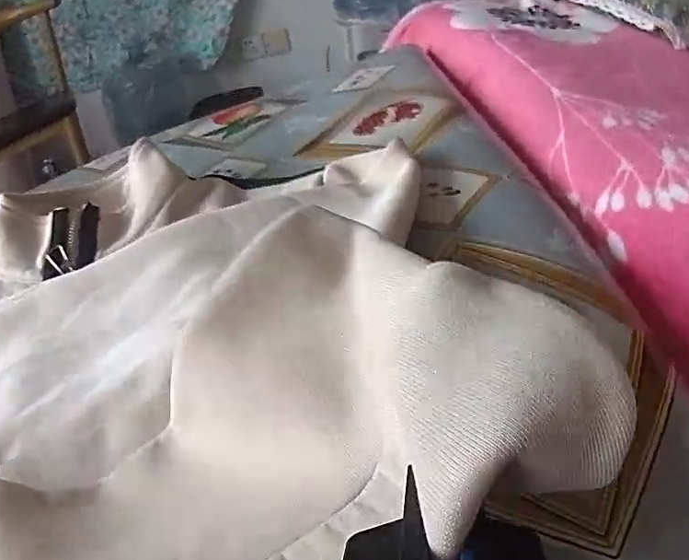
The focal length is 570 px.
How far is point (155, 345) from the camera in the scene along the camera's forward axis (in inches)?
10.32

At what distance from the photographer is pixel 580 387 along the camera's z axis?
0.397 feet

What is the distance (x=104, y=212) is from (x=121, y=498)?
0.279 metres

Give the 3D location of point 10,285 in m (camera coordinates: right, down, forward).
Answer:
(-0.254, -0.003, 0.377)

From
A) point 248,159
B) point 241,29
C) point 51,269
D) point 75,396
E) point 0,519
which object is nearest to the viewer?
point 0,519

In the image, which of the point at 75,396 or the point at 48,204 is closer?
the point at 75,396

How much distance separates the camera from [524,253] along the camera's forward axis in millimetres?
281

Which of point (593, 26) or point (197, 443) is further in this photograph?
point (593, 26)

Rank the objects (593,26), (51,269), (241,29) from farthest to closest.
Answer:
(241,29) → (593,26) → (51,269)

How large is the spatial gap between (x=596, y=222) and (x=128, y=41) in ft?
5.926

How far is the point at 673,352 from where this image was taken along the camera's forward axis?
24.0 centimetres

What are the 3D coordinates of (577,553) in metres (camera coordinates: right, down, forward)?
(0.071, 0.085, 0.153)

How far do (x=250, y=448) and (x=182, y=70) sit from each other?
1.870 metres

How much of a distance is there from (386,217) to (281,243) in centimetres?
10.3

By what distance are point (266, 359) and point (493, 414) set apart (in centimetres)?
10.1

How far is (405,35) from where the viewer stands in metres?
0.727

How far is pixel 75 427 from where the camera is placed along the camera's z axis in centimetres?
23.0

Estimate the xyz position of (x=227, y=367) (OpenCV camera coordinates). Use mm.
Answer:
(-42, 30, 198)

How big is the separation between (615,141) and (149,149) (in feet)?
1.126

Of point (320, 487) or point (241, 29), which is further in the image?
point (241, 29)

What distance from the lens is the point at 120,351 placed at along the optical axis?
0.271 metres

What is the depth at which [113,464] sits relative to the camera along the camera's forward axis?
0.208m

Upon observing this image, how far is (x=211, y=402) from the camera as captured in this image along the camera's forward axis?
196 mm
